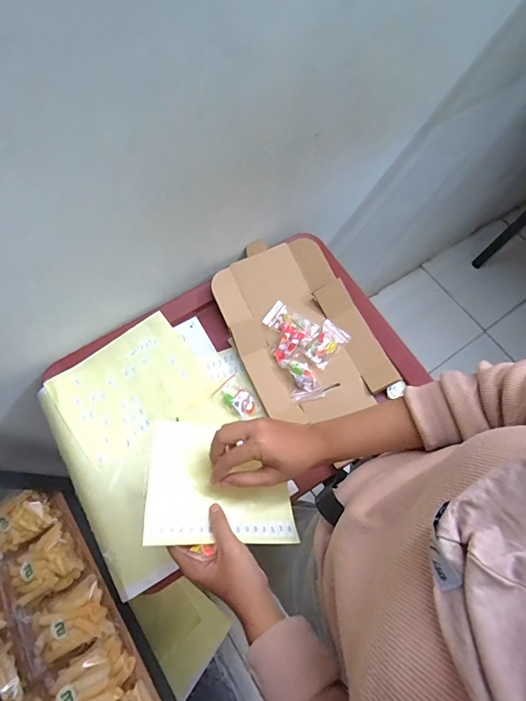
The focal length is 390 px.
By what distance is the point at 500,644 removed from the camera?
168 millimetres

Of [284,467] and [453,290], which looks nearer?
[284,467]

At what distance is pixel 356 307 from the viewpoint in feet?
2.096

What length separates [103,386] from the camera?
607mm

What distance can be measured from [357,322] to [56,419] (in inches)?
19.38

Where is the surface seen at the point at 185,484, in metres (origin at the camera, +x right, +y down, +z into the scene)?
(-0.086, 0.149, 0.431)

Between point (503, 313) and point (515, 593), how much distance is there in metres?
1.533

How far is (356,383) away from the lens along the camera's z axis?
1.976ft

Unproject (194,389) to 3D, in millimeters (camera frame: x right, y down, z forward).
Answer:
(-108, 62, 610)

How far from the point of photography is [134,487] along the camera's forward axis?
560 millimetres

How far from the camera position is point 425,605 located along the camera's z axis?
0.674 ft

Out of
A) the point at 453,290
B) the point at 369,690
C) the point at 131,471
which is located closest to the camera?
the point at 369,690

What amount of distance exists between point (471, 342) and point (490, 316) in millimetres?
148

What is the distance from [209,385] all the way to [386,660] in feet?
1.479

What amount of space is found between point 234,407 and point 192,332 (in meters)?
0.151

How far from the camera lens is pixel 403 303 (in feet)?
4.848

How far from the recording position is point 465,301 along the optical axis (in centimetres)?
144.9

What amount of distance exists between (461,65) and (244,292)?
73.6cm

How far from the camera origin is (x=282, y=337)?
2.023 ft

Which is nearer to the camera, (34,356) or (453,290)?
(34,356)

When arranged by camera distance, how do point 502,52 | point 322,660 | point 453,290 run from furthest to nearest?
point 453,290
point 502,52
point 322,660

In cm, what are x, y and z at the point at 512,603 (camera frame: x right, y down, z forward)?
(11.5, 11.7, 17.8)
